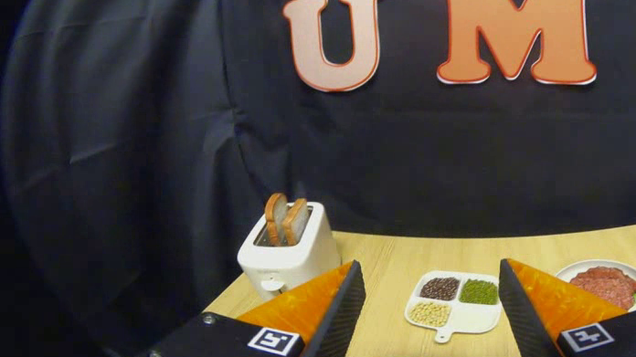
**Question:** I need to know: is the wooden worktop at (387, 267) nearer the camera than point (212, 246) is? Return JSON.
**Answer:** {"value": true}

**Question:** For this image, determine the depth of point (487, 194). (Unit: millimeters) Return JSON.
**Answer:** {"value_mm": 655}

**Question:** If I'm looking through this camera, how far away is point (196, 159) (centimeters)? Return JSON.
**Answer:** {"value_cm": 92.5}

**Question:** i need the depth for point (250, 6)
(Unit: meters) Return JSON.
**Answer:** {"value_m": 0.801}

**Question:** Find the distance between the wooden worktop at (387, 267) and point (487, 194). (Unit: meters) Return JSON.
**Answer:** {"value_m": 0.322}

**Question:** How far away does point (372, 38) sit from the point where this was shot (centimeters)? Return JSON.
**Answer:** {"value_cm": 63.8}

